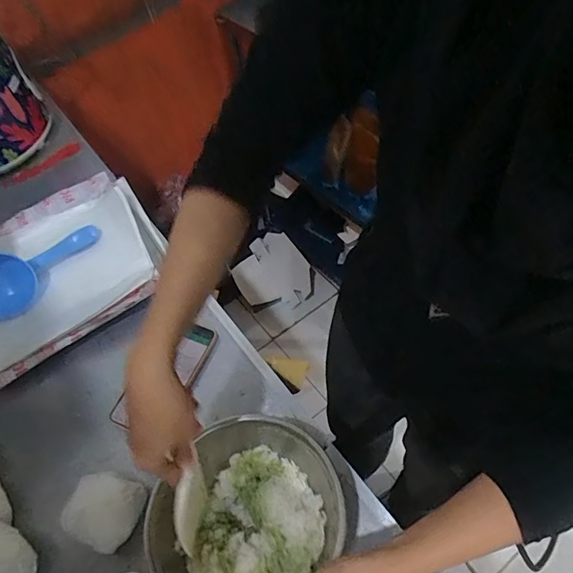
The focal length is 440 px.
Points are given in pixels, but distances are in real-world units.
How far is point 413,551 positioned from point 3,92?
0.973 metres

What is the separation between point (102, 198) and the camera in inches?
30.37

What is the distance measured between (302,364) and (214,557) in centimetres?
60.3

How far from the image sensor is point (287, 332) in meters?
1.542

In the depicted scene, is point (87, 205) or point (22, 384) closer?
point (22, 384)

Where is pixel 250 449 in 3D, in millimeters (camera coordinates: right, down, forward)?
(-41, 186, 494)

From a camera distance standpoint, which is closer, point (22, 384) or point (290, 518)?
point (290, 518)

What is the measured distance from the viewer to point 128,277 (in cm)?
68.5

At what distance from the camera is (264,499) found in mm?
452

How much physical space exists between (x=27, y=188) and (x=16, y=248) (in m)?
0.245

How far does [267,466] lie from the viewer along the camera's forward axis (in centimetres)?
48.3

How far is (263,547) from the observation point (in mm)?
419

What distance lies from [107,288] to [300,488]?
423 millimetres

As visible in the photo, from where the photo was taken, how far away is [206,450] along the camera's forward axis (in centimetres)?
49.0

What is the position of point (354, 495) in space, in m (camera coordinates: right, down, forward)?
(0.077, 0.235, 0.485)

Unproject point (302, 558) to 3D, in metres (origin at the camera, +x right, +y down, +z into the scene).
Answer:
(0.015, 0.261, 0.411)

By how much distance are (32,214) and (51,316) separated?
0.223 metres

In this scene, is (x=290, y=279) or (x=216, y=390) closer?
(x=216, y=390)

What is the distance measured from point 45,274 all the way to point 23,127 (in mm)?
384

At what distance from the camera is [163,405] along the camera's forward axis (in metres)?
0.357

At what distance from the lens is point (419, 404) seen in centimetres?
50.7

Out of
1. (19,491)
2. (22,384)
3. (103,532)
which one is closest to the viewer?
(103,532)

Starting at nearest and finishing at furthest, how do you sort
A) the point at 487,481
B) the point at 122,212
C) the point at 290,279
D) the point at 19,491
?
the point at 487,481
the point at 19,491
the point at 122,212
the point at 290,279
